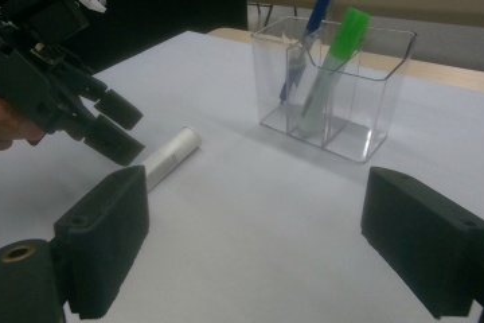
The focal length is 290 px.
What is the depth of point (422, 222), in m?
0.074
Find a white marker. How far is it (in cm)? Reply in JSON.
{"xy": [172, 156], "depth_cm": 29.1}
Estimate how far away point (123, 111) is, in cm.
29.3
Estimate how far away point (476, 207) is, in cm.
22.3
